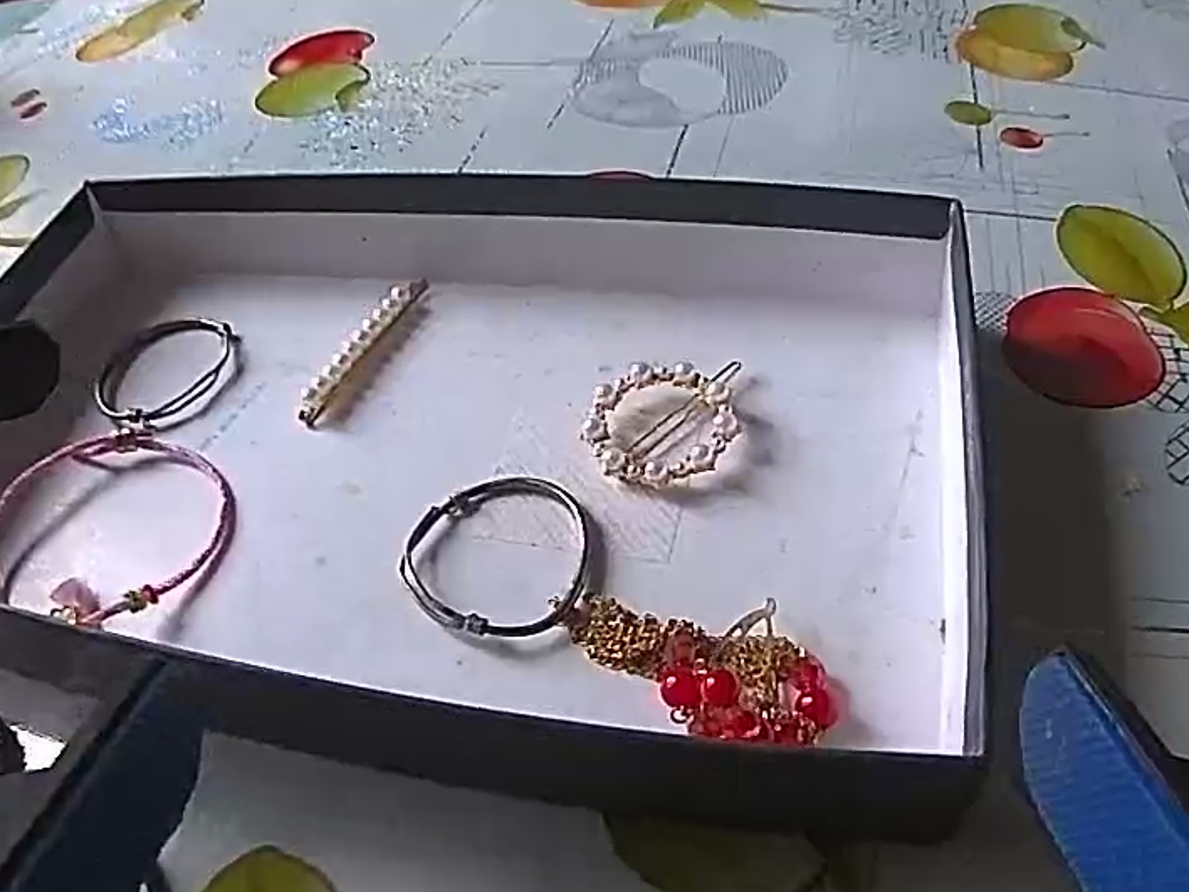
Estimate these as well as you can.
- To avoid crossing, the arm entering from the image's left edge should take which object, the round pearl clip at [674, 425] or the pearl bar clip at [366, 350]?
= the pearl bar clip
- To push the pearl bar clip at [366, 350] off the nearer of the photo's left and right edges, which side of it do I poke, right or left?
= right
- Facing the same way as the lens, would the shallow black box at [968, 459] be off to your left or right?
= right
